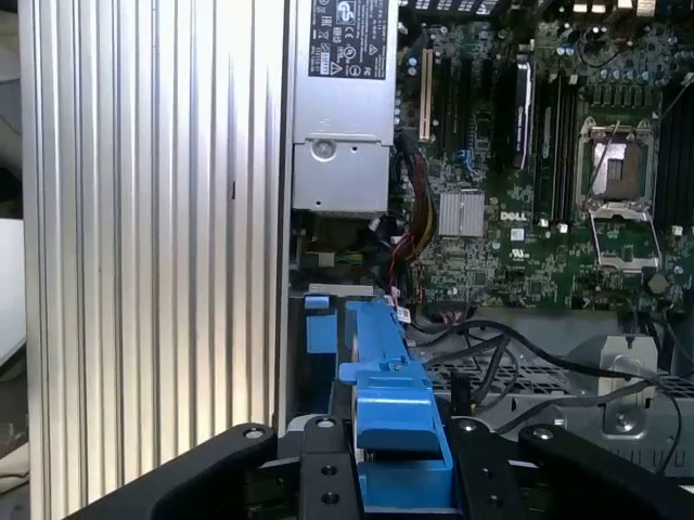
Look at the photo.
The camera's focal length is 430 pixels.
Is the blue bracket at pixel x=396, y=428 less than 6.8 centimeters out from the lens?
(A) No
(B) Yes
A
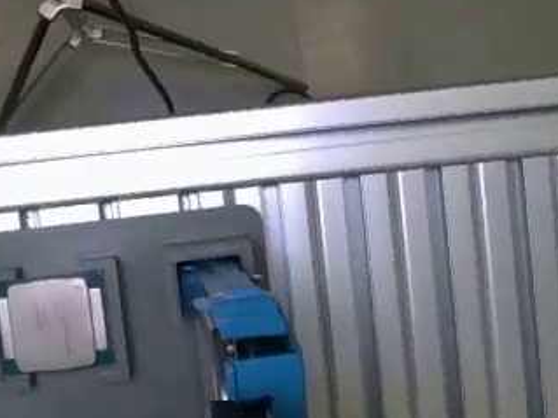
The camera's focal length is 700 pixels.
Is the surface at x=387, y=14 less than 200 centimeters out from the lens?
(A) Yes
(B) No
A
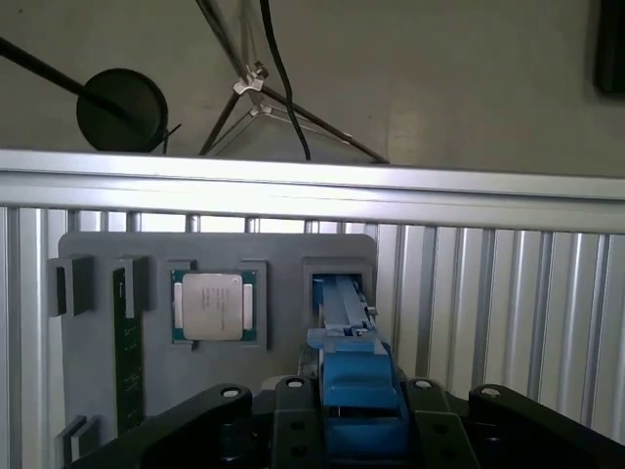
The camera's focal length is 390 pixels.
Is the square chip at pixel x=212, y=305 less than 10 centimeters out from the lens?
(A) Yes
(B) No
B
